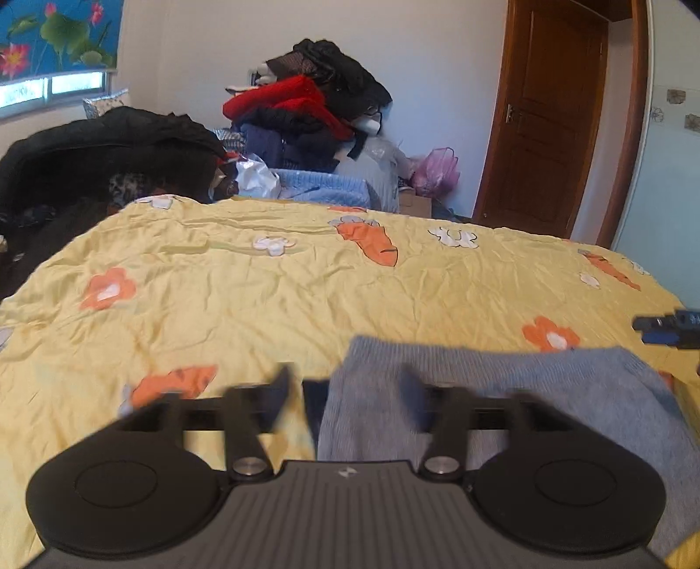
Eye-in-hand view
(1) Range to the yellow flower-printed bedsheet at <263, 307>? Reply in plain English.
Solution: The yellow flower-printed bedsheet at <263, 307> lies at roughly 0.35 m from the camera.
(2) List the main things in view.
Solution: bed, garment, clothes pile, bag, door, gripper
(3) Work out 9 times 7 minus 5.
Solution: 58
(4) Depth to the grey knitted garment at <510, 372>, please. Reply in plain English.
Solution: The camera is separated from the grey knitted garment at <510, 372> by 0.30 m.
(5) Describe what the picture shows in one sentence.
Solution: A black gripper faces a grey knitted garment lying on a yellow patterned bedsheet, with piles of clothes and a brown door in the background.
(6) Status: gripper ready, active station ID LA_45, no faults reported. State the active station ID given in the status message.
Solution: LA_45
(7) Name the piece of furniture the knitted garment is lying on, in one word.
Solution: bed
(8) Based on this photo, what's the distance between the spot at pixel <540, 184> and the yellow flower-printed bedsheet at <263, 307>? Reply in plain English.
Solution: A straight line from the spot at pixel <540, 184> to the yellow flower-printed bedsheet at <263, 307> would be 2.47 m long.
